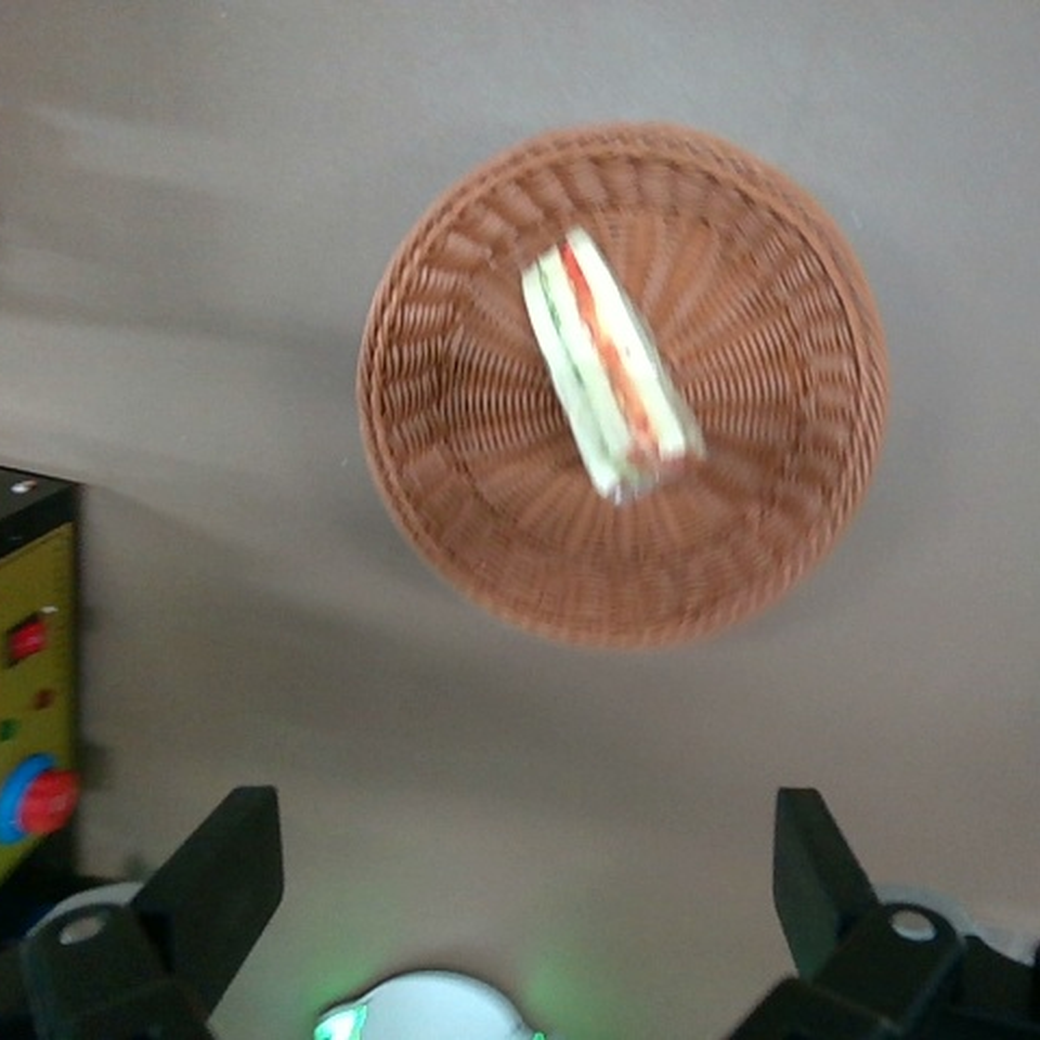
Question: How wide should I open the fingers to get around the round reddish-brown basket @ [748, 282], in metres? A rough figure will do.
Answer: 0.29 metres

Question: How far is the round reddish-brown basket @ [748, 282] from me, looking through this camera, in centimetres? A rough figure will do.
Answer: 48 centimetres

